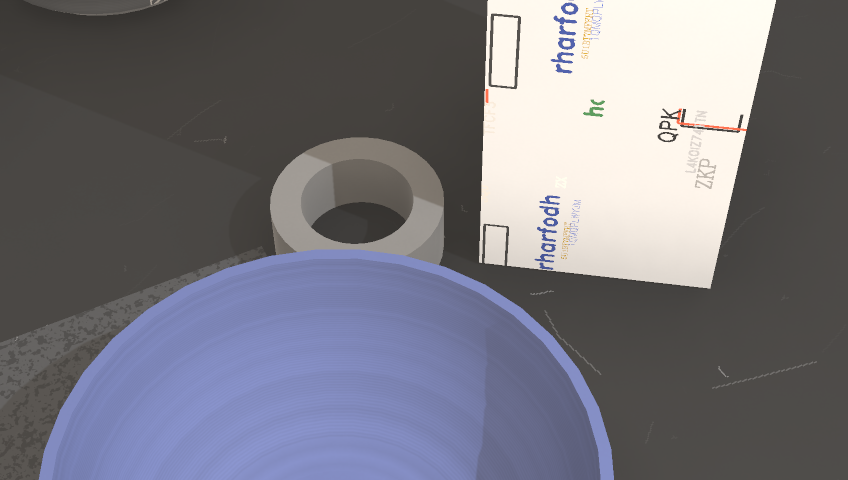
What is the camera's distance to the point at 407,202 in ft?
1.426

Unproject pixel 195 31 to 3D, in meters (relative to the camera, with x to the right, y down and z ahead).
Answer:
(-0.076, -0.069, 0.496)

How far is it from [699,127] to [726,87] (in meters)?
0.015

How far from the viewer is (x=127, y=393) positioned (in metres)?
0.363

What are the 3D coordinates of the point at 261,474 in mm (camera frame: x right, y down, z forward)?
(-42, 60, 382)

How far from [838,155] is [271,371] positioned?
7.53 inches

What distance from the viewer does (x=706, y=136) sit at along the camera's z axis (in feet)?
1.241

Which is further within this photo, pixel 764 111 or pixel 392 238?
pixel 764 111

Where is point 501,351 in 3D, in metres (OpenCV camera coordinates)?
(0.019, 0.028, 0.371)

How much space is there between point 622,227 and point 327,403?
94 mm

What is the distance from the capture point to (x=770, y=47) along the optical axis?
48.9 cm

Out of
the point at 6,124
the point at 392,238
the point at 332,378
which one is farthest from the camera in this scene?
the point at 6,124

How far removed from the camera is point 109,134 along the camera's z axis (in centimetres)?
46.6

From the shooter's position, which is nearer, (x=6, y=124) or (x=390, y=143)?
(x=390, y=143)

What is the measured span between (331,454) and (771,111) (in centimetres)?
18.5

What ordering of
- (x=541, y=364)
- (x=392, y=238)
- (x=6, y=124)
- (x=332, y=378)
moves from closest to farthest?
(x=541, y=364), (x=332, y=378), (x=392, y=238), (x=6, y=124)

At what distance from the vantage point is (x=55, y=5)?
0.492 m

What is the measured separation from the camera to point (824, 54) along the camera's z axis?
19.16 inches

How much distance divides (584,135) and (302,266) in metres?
0.080

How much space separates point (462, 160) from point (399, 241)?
0.180 feet

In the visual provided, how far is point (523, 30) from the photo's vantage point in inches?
14.17

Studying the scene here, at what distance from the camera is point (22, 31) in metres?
0.496
